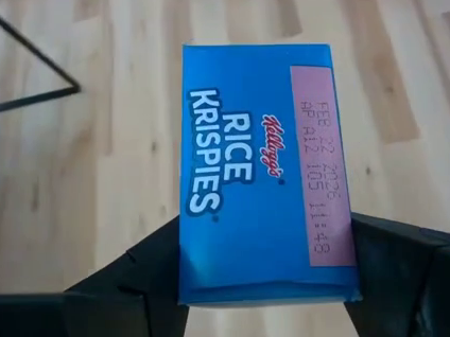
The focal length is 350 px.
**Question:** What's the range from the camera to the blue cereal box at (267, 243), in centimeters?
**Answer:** 8.1 cm

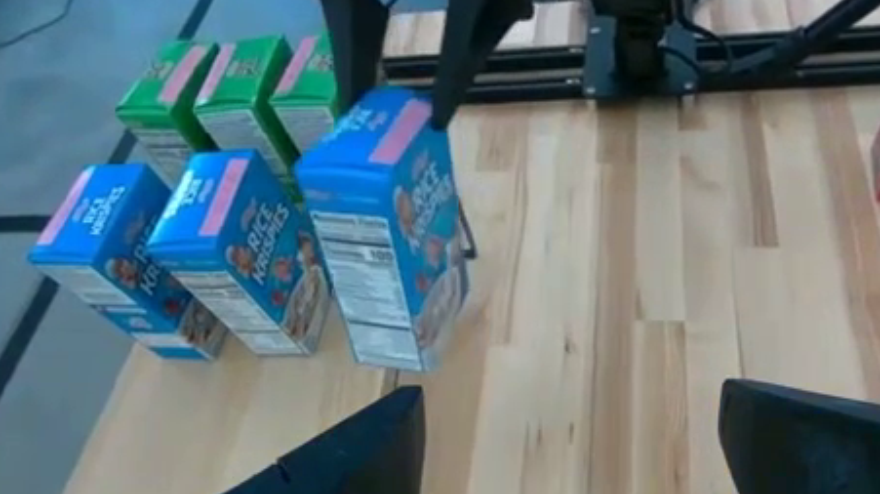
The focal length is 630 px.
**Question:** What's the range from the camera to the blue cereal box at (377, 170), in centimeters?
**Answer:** 25.3 cm

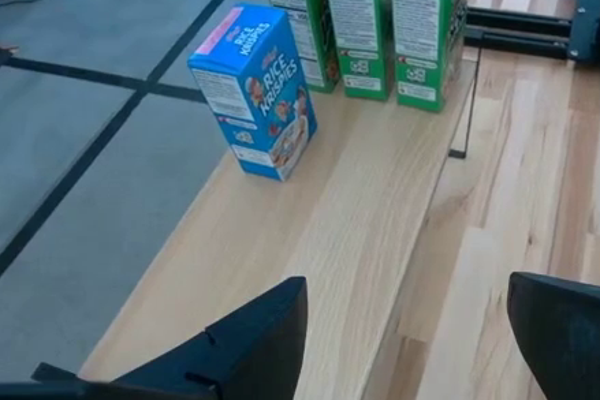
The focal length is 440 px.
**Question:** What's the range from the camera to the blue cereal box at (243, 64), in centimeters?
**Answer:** 29.4 cm

